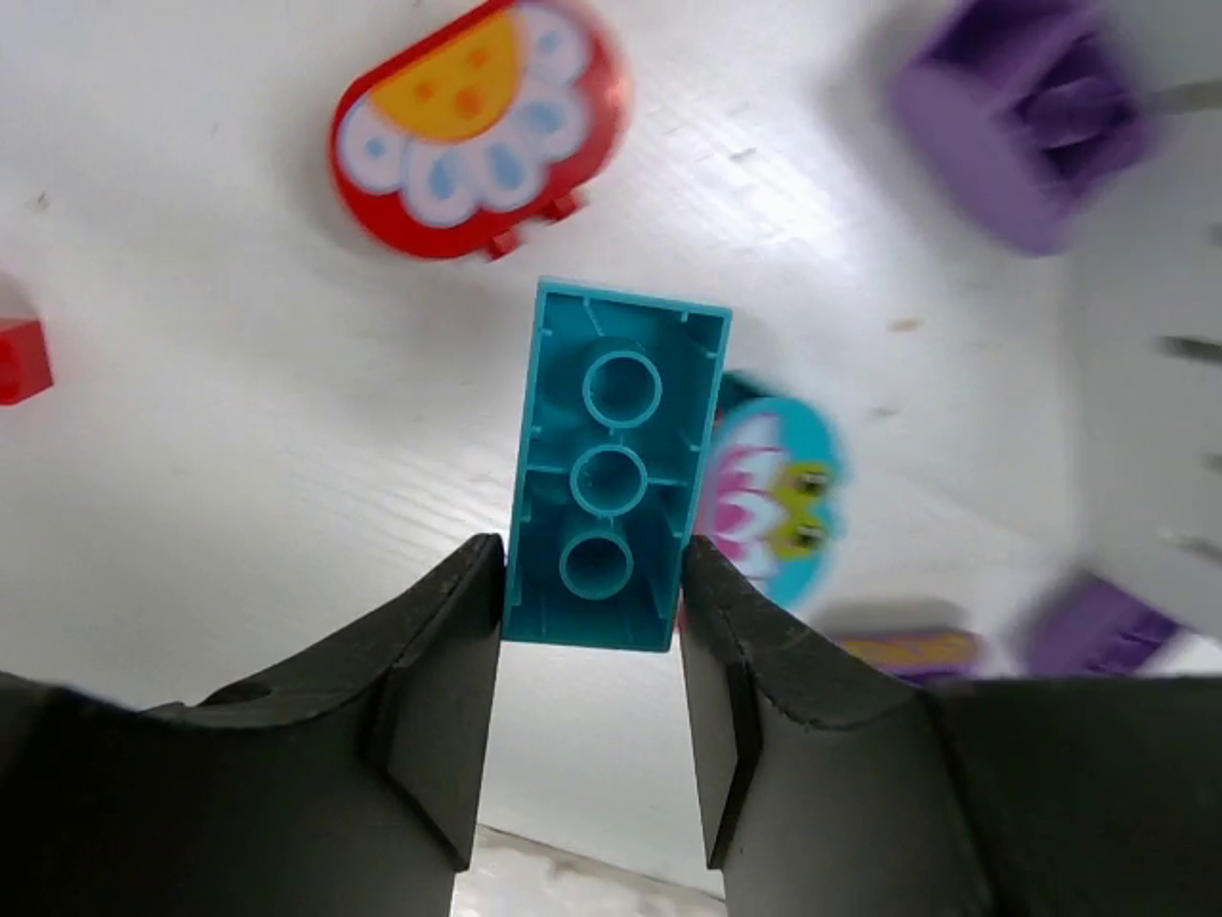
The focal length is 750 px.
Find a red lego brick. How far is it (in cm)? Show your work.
Location: (23, 344)
Endpoints: (26, 319), (26, 398)
Size in pixels = 398 - 319 = 79 px
Physical size ≈ 1.8 cm
Depth = focal length * physical size / size in pixels = 750 * 1.8 / 79 = 17.1 cm
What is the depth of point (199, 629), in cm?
20.2
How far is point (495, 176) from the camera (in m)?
0.153
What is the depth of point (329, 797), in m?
0.060
